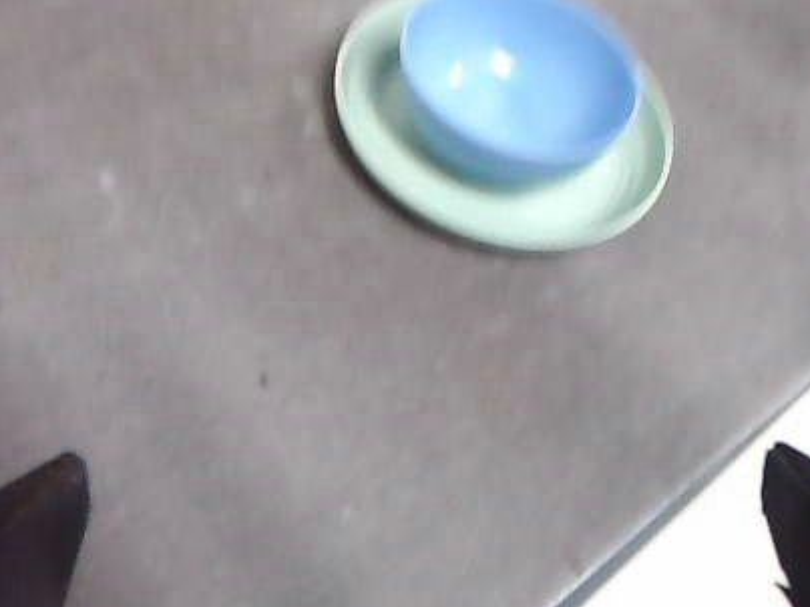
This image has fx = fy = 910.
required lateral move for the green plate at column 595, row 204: right
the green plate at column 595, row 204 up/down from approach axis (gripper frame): 3.3 in down
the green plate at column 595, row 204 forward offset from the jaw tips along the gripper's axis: 15.5 in
